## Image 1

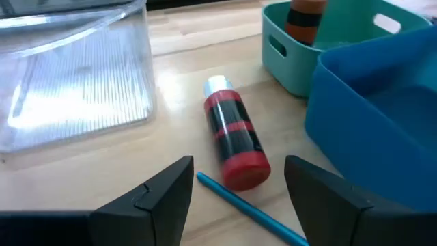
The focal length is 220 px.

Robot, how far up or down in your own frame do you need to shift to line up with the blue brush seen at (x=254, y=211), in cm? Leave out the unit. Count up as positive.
-4.8
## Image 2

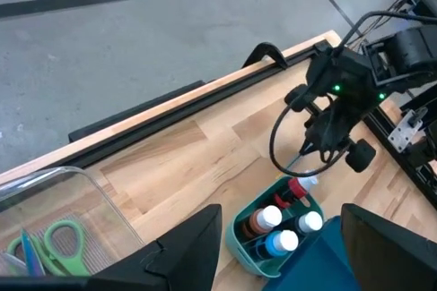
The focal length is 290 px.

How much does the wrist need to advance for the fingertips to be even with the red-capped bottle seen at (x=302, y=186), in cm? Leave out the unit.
32.0
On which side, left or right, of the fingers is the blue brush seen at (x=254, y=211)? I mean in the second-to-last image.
right
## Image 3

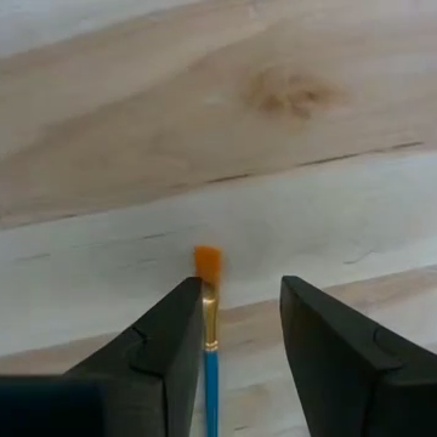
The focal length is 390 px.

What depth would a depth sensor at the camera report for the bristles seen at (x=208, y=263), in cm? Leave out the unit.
11.1
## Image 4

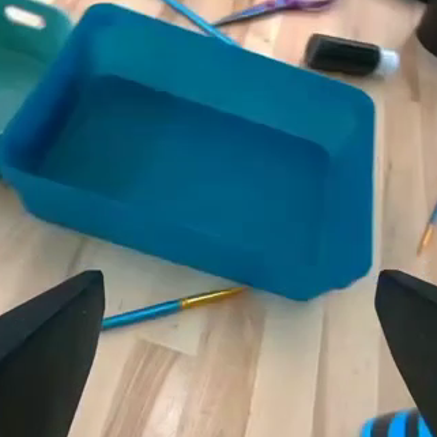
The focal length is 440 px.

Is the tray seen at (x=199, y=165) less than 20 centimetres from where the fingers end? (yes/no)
no
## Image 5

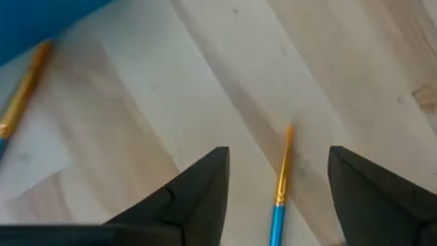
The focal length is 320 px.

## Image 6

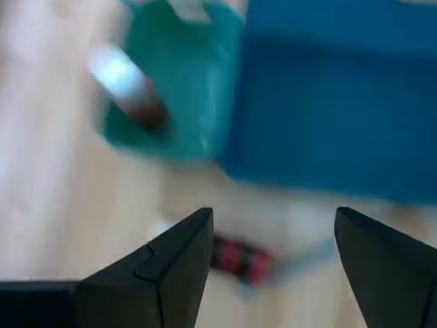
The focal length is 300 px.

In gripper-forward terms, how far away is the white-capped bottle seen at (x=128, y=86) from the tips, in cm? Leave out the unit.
11.8
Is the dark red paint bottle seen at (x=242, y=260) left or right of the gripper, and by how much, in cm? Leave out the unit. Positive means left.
1.6
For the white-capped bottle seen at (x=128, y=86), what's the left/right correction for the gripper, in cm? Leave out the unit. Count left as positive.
9.6
